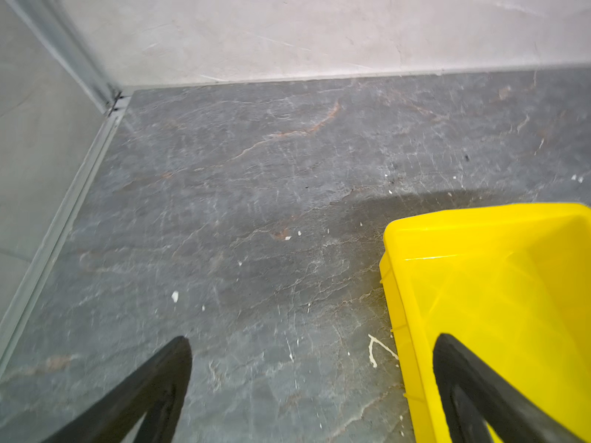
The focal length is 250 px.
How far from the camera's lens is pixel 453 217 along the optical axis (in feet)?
0.653

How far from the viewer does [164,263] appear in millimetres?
292

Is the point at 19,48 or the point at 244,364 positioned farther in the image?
the point at 19,48

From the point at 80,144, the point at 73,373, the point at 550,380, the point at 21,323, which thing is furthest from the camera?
the point at 80,144

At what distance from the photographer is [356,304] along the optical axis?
0.823ft

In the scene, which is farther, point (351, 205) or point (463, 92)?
point (463, 92)

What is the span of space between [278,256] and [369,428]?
0.539 feet

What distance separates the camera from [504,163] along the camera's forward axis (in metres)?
0.304

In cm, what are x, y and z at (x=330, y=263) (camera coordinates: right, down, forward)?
(4.0, 4.2, 27.1)

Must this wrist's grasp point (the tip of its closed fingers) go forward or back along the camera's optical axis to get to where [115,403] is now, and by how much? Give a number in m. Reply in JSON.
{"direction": "back", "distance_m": 0.027}

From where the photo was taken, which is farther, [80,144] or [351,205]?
[80,144]

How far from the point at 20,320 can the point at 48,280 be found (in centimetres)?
4.0

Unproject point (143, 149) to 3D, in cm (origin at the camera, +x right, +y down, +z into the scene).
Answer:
(-21.9, -9.9, 37.5)

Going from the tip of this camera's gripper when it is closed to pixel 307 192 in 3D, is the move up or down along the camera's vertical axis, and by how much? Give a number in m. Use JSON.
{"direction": "up", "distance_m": 0.082}

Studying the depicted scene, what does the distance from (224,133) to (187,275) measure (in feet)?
0.649

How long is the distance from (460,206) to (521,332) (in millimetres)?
131

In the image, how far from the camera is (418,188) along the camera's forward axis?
0.983ft

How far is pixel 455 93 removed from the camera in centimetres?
37.2

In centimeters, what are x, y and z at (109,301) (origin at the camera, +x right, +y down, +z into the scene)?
(-19.4, 7.8, 28.1)

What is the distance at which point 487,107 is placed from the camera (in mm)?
352

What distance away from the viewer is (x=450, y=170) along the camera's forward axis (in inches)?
12.09

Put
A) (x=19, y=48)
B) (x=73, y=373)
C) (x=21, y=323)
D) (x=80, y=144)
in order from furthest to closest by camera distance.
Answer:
1. (x=80, y=144)
2. (x=19, y=48)
3. (x=21, y=323)
4. (x=73, y=373)

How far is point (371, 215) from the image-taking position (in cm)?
29.0

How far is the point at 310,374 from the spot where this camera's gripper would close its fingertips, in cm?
15.8

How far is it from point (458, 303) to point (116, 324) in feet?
1.126

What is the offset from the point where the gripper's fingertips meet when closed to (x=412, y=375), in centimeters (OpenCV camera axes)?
(8.3, 6.3, 9.2)

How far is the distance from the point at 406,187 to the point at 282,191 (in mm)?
156
